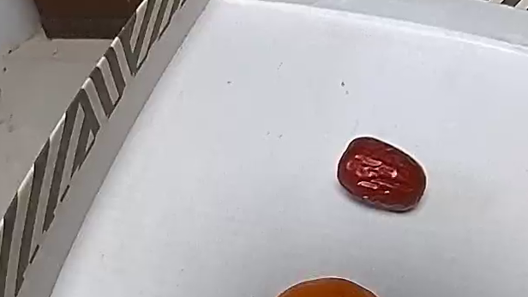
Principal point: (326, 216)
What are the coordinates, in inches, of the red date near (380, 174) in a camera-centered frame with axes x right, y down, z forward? (0.7, -0.3, 6.3)
